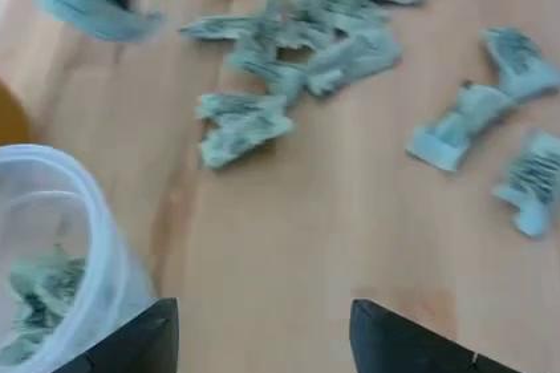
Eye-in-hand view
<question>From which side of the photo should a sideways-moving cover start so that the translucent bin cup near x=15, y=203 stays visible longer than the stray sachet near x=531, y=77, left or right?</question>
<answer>right</answer>
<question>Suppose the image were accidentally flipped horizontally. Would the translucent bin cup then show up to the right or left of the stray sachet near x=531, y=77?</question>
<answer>right</answer>
